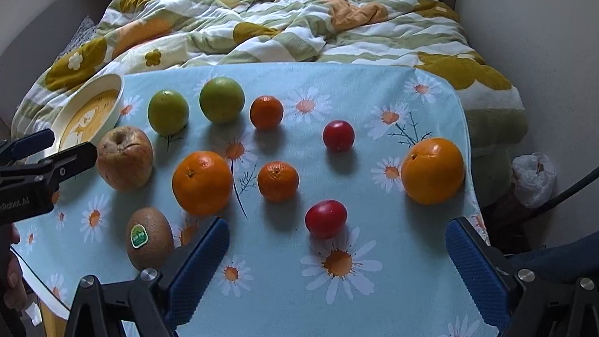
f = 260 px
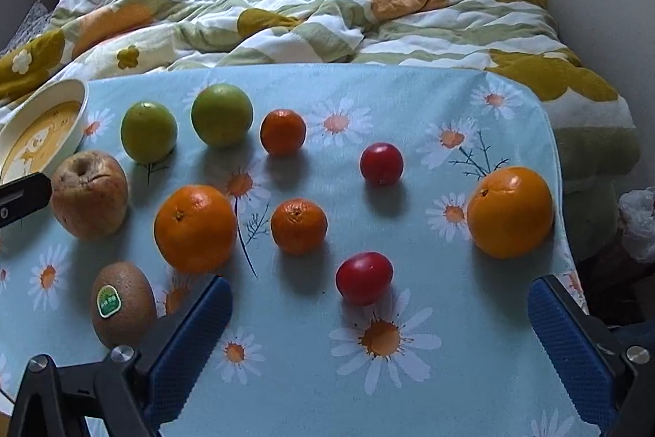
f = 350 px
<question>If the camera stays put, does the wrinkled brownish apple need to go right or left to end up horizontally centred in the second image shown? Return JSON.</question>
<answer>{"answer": "right"}</answer>
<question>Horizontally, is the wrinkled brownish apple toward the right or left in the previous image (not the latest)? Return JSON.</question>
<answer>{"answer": "left"}</answer>
